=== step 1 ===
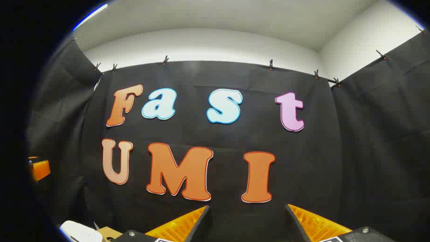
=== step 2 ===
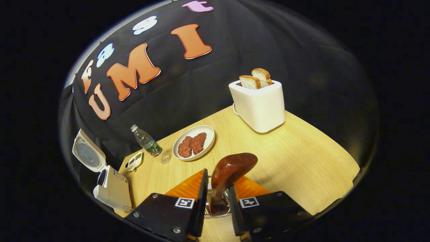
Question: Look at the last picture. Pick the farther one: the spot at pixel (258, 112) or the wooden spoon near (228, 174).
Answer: The spot at pixel (258, 112)

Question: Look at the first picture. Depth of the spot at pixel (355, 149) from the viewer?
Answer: 58.6 cm

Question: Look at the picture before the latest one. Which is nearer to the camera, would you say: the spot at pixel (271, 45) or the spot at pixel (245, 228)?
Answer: The spot at pixel (245, 228)

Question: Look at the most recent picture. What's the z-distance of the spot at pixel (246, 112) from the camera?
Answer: 35.4 cm

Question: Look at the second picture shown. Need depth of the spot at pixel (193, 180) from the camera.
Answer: 10.6 cm

